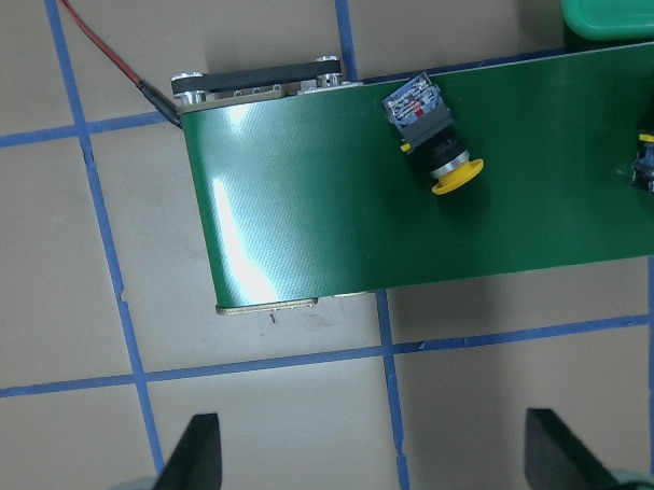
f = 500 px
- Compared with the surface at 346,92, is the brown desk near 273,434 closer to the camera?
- no
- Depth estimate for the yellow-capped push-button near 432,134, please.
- 33.0 cm
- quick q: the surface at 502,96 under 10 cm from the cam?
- no
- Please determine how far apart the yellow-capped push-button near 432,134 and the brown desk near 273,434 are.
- 32.9 cm
